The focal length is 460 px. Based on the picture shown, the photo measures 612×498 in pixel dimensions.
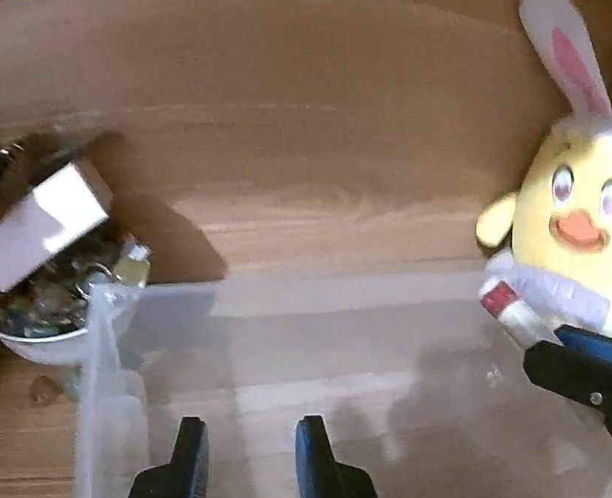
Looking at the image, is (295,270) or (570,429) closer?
(570,429)

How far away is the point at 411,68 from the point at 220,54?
13.1 centimetres

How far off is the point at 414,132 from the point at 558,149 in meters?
0.113

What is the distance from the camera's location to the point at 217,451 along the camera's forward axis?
217mm

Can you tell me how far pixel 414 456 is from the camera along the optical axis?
231mm

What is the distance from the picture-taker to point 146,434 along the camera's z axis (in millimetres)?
210

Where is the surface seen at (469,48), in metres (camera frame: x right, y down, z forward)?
(0.122, -0.150, 0.299)

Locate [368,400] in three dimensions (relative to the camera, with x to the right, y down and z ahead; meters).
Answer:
(0.039, 0.089, 0.261)

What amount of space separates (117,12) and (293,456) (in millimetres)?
266

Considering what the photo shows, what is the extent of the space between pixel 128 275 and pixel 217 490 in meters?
0.126

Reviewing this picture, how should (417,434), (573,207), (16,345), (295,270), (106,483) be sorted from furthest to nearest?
(295,270) → (573,207) → (417,434) → (16,345) → (106,483)

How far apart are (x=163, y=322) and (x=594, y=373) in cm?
19.2

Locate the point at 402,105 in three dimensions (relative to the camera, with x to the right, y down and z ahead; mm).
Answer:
(70, -104, 312)

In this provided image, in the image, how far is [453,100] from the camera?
0.321 meters

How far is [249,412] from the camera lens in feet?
0.789

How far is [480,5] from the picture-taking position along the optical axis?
0.922 feet

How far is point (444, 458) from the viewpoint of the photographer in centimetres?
23.3

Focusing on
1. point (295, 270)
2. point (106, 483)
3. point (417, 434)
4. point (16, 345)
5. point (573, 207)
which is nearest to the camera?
point (106, 483)

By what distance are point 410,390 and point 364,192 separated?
150 millimetres

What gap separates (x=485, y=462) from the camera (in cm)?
23.2

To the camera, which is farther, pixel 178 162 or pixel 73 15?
pixel 178 162

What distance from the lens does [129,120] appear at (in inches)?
10.23
